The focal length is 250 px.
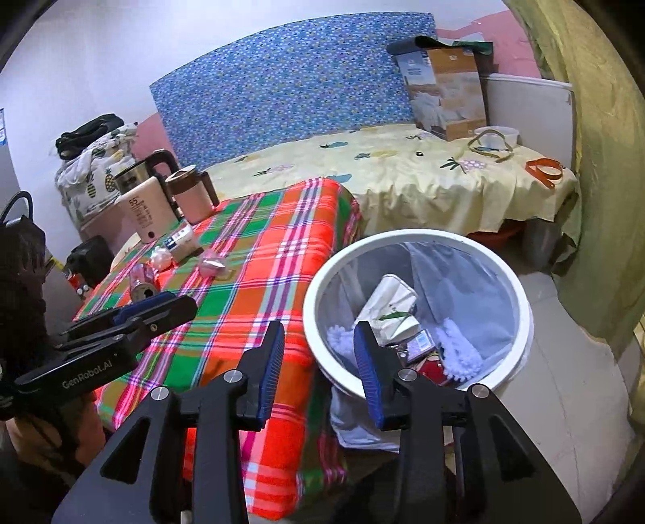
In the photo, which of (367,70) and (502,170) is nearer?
(502,170)

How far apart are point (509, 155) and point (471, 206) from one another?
0.40 m

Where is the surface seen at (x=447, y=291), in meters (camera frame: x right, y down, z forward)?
(0.191, 0.034, 0.321)

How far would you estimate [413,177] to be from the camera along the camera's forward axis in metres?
0.66

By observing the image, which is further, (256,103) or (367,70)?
(256,103)

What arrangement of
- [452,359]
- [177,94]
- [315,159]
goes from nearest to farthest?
[452,359] < [315,159] < [177,94]

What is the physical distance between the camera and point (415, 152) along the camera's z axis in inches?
34.08

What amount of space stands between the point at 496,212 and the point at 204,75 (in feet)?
5.74

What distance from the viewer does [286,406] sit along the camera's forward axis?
0.610ft

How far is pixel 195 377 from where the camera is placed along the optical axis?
0.22 metres

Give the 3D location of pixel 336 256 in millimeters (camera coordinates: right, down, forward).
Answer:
(28, -14, 313)

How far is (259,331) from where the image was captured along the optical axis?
257 millimetres

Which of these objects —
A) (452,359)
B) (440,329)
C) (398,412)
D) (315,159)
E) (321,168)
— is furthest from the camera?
(315,159)

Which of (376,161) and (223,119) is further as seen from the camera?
(223,119)

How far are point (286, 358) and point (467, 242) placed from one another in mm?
258

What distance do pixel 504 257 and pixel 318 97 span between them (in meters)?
1.35

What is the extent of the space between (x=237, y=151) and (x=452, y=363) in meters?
1.68

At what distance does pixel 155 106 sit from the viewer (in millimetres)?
1228

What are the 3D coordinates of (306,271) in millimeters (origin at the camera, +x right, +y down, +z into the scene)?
(-10, 4, 315)

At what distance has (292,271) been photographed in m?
0.32

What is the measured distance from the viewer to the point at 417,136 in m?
1.12

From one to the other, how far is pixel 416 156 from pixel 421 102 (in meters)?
0.60

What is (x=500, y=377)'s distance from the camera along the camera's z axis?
5.60 inches
